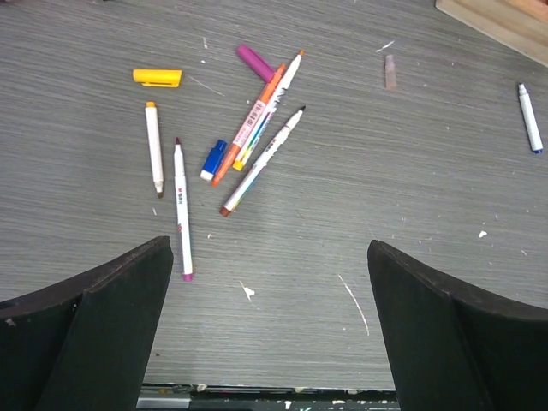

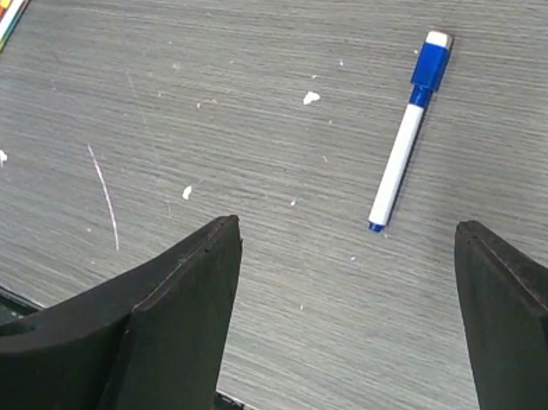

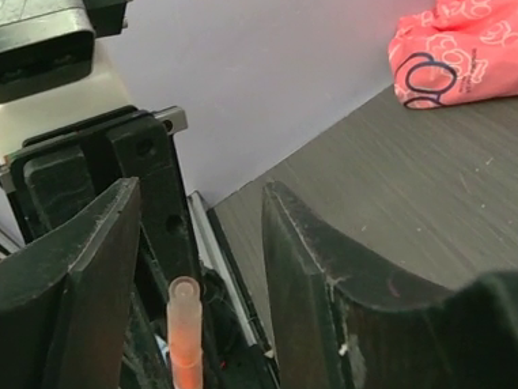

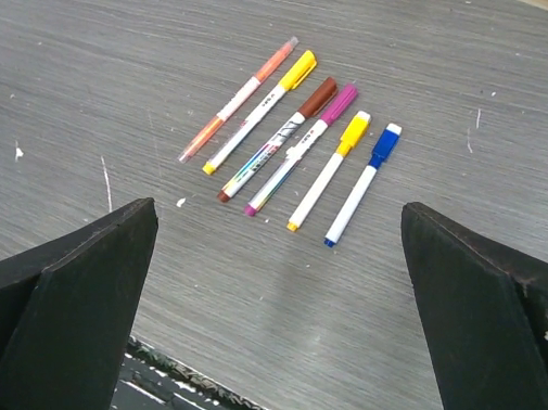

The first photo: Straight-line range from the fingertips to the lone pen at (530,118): 401 mm.
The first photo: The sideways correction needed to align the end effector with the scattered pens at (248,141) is 23 mm to the left.
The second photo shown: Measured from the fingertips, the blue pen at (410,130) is 149 mm away.
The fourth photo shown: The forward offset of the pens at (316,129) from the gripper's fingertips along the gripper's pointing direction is 165 mm.
